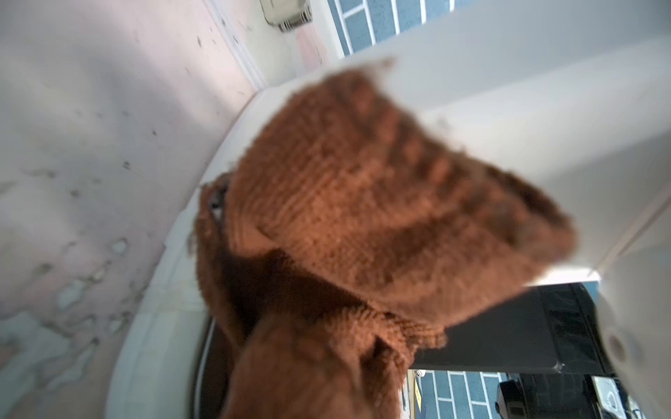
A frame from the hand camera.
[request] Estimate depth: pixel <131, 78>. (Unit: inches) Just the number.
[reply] 3.1
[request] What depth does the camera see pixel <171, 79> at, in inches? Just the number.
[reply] 3.6
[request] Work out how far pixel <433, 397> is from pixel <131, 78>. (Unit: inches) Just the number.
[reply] 33.7
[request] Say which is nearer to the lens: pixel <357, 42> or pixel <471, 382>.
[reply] pixel <357, 42>
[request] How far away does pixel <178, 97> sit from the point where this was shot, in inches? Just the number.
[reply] 3.7
